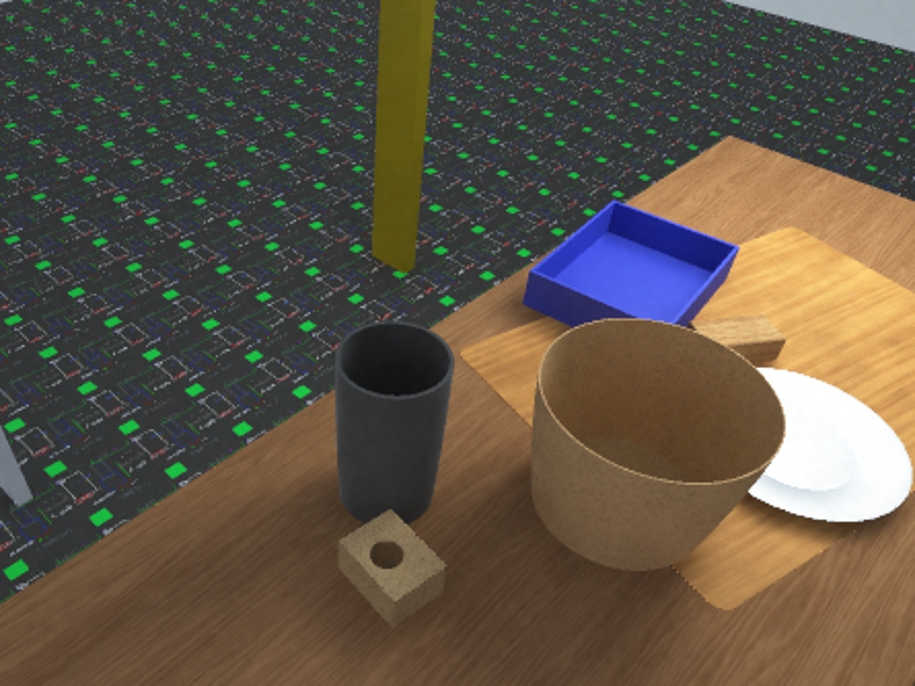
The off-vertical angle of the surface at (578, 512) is 8 degrees.
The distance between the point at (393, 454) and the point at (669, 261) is 598 millimeters.
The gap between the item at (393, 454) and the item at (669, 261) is 298 millimeters.
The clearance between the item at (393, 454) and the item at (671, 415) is 73 millimeters.
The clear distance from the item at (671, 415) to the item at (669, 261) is 126 millimeters.
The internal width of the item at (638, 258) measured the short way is 168 millimeters.
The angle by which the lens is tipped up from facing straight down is 51 degrees.
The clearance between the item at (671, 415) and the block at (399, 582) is 113 millimeters.
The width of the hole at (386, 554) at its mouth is 28 millimeters.
